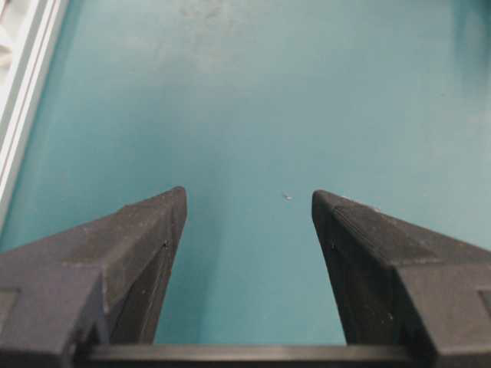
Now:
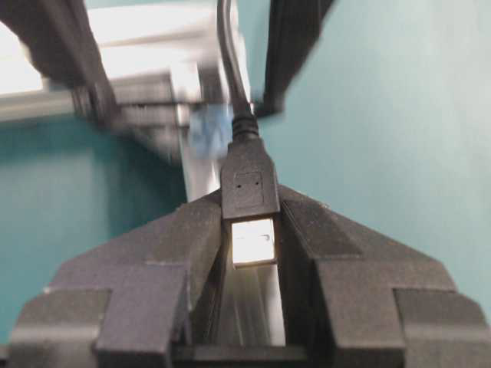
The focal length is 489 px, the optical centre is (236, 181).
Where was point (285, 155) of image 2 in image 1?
out of view
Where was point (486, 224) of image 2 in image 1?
out of view
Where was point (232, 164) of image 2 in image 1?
out of view
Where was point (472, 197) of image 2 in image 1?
out of view
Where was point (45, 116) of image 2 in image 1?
out of view
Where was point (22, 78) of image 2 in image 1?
out of view
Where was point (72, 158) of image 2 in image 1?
out of view
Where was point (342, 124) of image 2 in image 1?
out of view
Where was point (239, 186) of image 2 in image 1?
out of view
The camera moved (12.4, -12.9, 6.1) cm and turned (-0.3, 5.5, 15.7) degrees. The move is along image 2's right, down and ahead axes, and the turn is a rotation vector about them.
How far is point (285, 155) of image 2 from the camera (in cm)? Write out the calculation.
In image 1: out of view, so can't triangulate
Depth: about 21.1 cm
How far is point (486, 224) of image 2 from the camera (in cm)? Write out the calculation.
In image 1: out of view, so can't triangulate
Depth: about 20.6 cm
